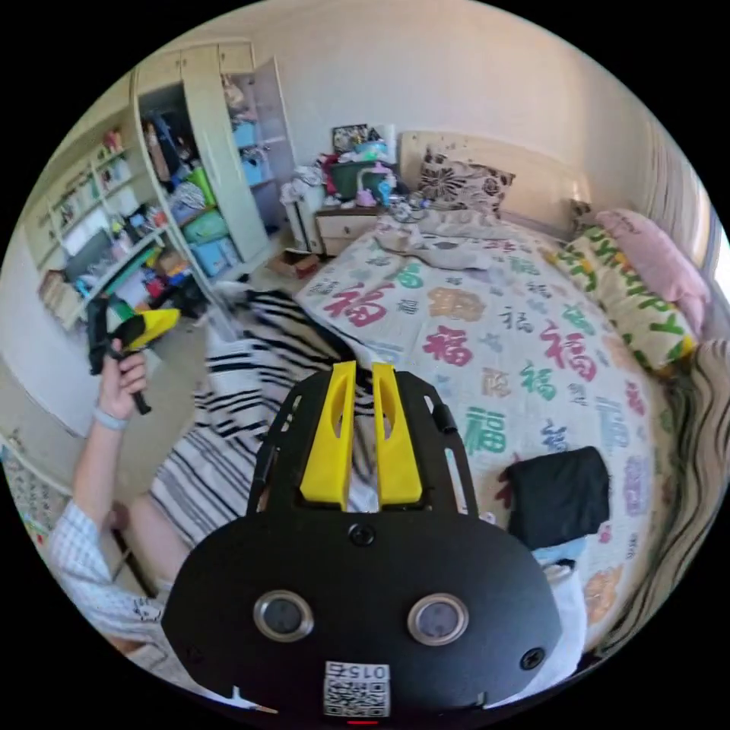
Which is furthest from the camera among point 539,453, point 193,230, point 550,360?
point 193,230

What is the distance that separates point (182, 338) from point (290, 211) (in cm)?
142.6

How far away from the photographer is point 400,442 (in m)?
0.074

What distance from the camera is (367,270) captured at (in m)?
0.774

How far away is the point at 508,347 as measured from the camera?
0.481m

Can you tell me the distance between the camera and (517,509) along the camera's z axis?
0.246 m

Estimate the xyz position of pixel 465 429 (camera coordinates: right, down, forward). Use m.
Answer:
(0.197, 0.117, 0.380)

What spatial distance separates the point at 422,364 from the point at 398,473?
1.442ft

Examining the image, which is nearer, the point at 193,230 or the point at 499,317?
the point at 499,317

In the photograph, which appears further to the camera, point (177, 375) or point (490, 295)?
point (177, 375)

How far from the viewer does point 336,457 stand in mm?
69

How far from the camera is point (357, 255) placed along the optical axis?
866 mm

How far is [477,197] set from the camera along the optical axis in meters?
0.973

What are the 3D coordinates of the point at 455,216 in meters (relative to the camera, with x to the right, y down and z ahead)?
(0.532, -0.885, 0.993)

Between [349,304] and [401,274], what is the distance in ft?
0.726

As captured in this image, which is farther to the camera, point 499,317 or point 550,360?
point 499,317

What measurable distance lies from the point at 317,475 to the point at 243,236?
7.657 feet

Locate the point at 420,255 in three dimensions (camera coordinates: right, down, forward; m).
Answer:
(0.223, -0.453, 0.768)

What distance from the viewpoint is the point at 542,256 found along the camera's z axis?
779 millimetres

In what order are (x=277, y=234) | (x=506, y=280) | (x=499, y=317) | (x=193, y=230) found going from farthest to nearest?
(x=277, y=234), (x=193, y=230), (x=506, y=280), (x=499, y=317)

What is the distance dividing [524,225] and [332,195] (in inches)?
58.00

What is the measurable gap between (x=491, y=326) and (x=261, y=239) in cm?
228.2

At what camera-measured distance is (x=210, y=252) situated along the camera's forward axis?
1487 millimetres
